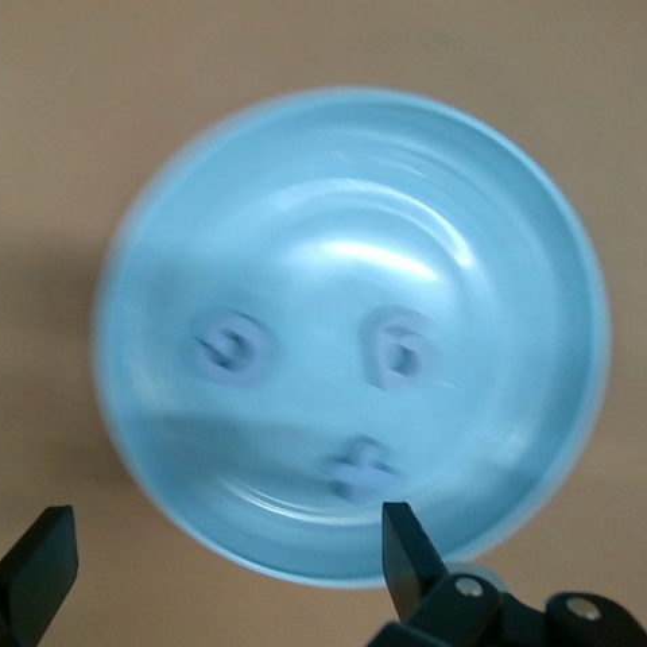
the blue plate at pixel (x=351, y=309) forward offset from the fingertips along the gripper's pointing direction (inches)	2.5
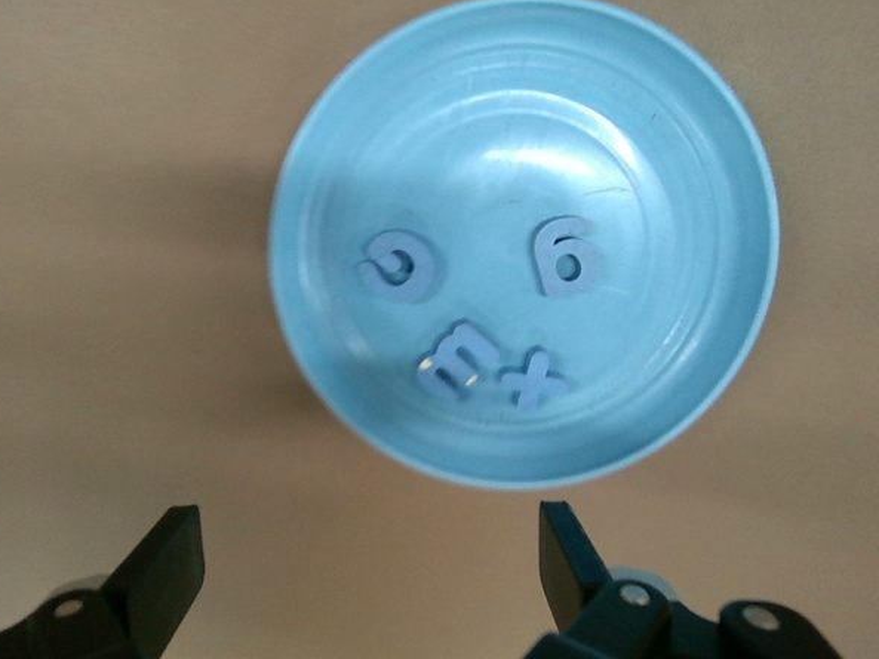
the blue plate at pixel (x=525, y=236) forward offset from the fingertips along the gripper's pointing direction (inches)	3.4
